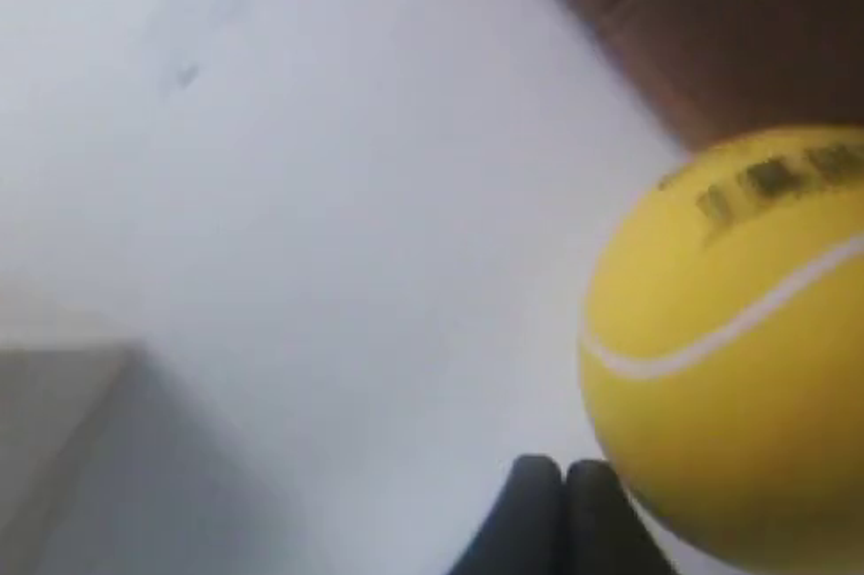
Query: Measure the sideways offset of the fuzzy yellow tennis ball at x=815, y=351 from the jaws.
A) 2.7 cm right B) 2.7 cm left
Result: A) 2.7 cm right
